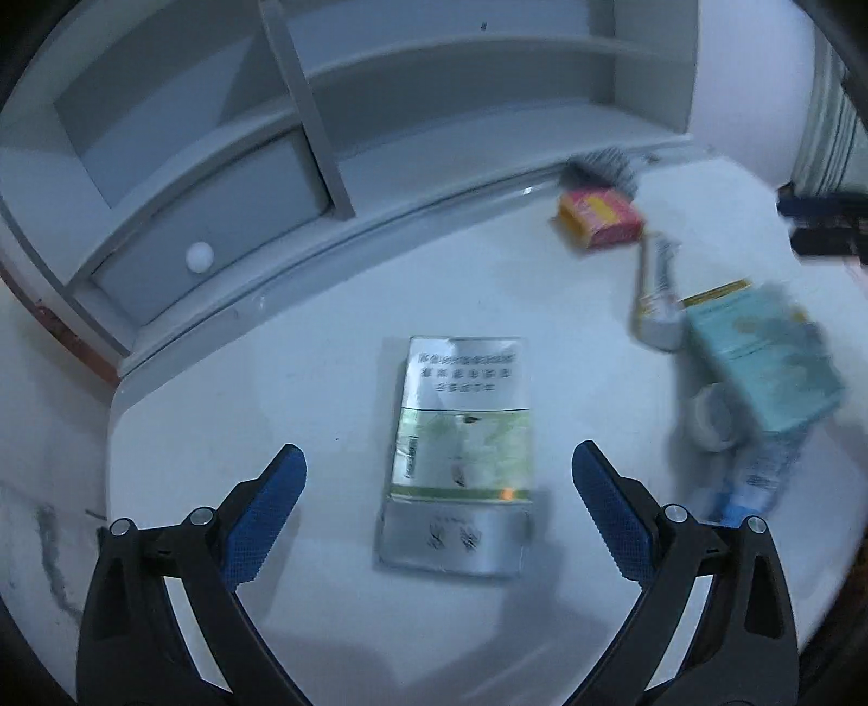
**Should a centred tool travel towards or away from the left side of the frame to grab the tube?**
away from

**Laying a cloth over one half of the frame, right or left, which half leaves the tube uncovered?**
left

